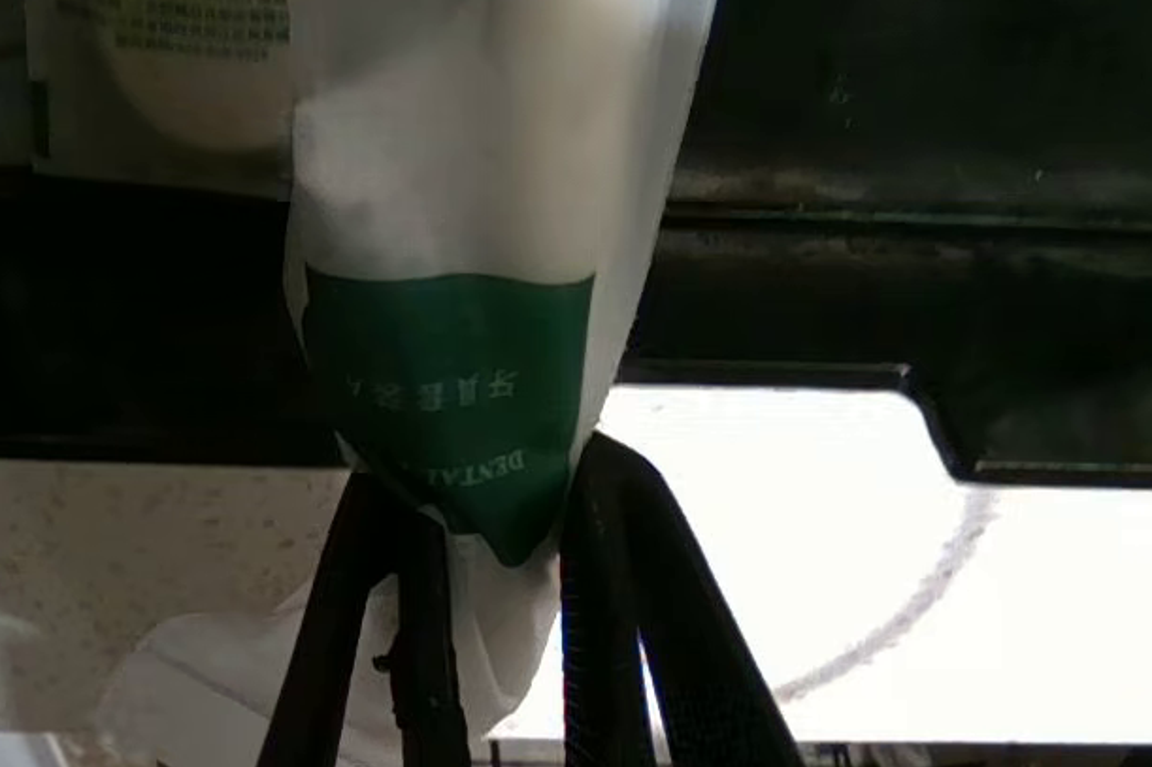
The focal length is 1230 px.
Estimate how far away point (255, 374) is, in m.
0.144
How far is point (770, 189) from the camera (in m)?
0.162
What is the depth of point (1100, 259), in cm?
15.5
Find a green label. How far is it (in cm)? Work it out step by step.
Location: (444, 355)
Opposite edges: (327, 398), (574, 423)
Size in pixels = sqrt((574 - 327)^2 + (423 - 398)^2) = 248 px
Physical size: about 2.2 cm
Distance = focal length * physical size / size in pixels = 1230 * 2.2 / 248 = 10.9 cm
